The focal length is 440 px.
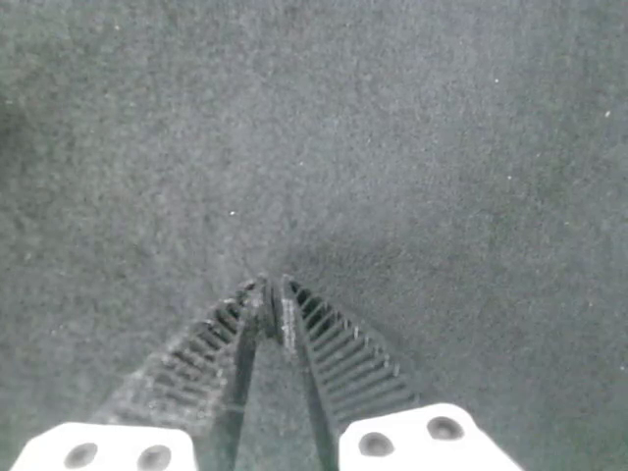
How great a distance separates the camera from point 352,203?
0.134 meters

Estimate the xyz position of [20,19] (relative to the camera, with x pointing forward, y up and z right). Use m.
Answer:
(0.127, 0.060, -0.082)

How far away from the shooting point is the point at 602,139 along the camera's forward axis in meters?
0.136

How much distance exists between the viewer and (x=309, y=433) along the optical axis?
139 mm

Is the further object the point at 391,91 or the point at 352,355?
the point at 391,91

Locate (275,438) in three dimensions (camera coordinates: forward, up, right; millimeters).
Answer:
(138, -64, -10)

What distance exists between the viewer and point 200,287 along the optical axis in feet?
0.441

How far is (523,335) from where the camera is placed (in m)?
0.140

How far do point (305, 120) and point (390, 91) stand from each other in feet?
0.087

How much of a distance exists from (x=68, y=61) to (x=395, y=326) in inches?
4.89

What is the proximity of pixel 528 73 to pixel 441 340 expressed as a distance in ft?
0.280

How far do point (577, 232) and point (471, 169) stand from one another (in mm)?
39

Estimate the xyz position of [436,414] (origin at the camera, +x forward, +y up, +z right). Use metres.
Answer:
(0.078, -0.032, 0.022)

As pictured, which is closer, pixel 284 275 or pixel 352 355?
pixel 352 355

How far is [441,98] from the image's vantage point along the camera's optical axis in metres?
0.133

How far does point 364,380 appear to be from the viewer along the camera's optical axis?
91mm

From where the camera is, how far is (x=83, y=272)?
13.3cm

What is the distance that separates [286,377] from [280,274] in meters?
0.032

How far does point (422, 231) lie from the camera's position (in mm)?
136

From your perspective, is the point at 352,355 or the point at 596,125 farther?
the point at 596,125

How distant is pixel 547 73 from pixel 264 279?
0.104 metres
